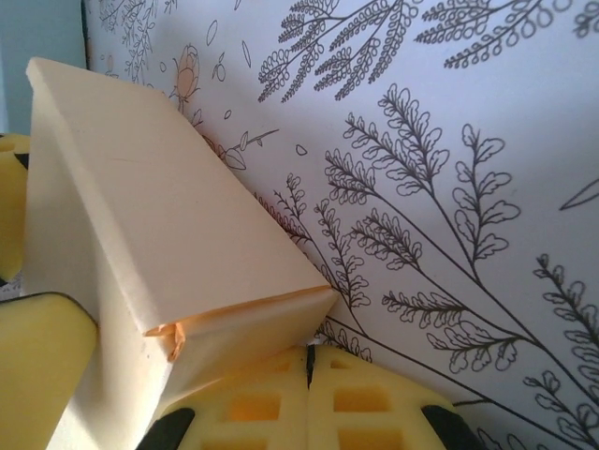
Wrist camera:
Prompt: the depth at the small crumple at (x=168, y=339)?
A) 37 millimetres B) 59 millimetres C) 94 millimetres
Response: B

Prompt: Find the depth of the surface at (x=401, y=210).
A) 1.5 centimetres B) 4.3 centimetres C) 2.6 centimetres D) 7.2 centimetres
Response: D

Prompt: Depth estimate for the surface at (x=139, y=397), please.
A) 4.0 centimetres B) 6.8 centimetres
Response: B

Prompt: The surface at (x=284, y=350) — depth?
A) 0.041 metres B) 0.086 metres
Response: B

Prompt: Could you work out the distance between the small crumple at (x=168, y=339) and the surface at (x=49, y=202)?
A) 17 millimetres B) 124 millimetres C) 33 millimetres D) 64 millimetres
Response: D

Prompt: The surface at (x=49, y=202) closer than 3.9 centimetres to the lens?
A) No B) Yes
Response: A

